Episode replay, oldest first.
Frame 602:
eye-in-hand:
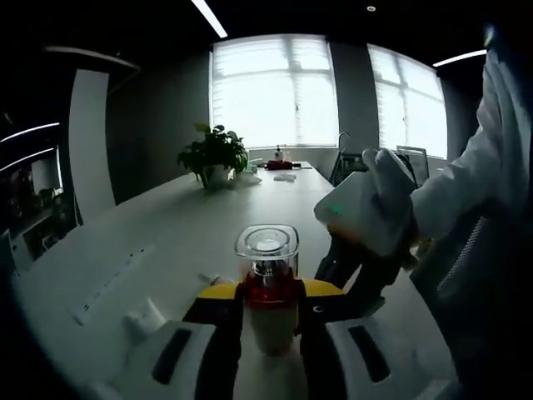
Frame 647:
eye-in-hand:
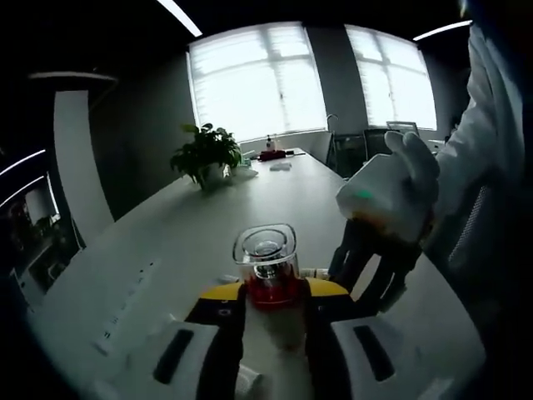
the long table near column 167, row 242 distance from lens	0.44 meters.
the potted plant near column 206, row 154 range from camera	0.81 meters.
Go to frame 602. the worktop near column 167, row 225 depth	0.50 meters.
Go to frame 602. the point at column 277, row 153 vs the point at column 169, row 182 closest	The point at column 169, row 182.
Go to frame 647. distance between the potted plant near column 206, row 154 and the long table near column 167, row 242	0.51 meters.
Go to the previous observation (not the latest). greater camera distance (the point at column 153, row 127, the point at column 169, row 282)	The point at column 153, row 127.
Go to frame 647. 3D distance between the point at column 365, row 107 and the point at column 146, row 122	3.37 meters.
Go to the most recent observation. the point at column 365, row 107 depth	1.98 meters.
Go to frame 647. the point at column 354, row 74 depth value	1.81 meters.
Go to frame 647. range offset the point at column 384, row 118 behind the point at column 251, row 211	1.51 meters.
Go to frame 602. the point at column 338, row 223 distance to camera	0.12 meters.
